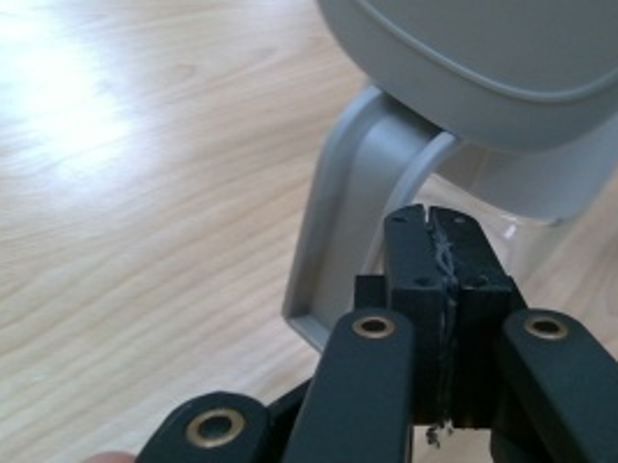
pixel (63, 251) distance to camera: 18.1 centimetres
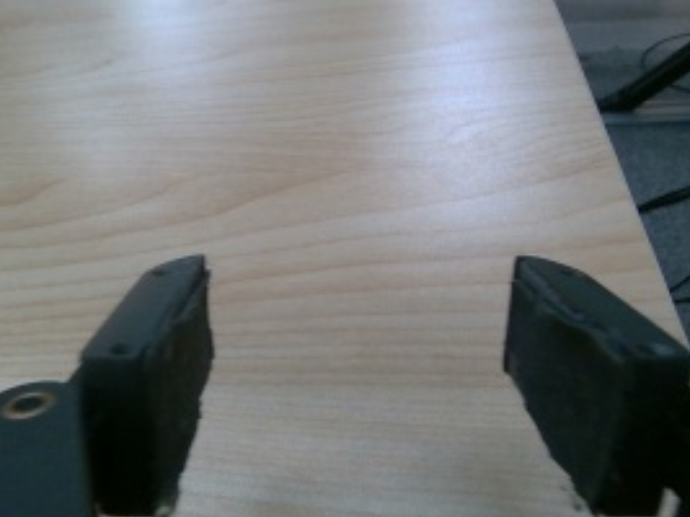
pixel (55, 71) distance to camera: 27.6 centimetres
